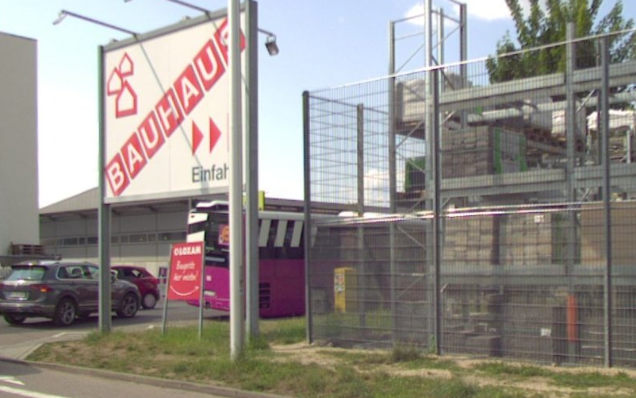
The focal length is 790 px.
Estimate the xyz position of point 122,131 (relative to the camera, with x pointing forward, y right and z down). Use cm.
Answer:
(1499, -361, -120)

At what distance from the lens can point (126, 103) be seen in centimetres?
1492

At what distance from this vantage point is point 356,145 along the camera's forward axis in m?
13.9

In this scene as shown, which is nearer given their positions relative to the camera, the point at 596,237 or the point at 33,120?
the point at 596,237

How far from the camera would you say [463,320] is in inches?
517

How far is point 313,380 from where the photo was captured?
9301mm

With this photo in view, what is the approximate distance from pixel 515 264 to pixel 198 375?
15.0ft

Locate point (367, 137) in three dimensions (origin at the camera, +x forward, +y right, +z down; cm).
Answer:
(1425, 90, -107)

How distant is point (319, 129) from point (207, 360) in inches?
158

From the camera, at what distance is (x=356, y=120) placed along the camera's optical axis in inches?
549

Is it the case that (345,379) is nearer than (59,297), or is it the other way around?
(345,379)

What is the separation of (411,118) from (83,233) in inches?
1626

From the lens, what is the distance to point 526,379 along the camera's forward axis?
904 centimetres

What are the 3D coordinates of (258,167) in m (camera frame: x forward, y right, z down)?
(12.75, -0.95, -0.49)

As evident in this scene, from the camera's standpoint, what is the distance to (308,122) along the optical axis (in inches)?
511

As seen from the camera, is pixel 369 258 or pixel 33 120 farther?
pixel 33 120

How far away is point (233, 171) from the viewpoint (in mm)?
10671

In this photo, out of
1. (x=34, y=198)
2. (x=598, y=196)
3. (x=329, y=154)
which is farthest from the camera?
(x=34, y=198)

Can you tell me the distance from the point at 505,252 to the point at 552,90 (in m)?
2.22

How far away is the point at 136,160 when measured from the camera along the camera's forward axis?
1468 centimetres

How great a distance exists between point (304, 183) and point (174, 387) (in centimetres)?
425

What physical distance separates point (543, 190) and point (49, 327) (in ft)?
45.5

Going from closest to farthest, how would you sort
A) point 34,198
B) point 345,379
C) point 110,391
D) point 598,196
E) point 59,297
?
1. point 345,379
2. point 110,391
3. point 598,196
4. point 59,297
5. point 34,198
